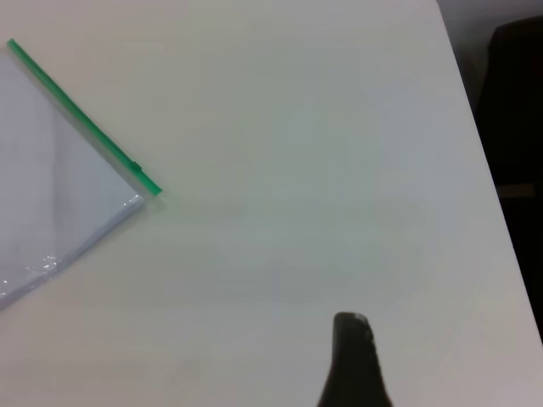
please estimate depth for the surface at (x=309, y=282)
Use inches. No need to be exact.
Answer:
19 in.
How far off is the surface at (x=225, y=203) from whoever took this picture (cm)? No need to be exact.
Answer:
Estimated at 54 cm.
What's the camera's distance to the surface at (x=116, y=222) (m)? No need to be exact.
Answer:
I'd estimate 0.52 m.
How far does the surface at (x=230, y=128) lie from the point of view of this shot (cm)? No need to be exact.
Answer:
Around 59 cm.
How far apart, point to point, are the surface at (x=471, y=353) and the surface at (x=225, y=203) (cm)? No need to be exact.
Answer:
Around 27 cm.
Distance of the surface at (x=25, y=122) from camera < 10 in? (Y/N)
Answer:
N
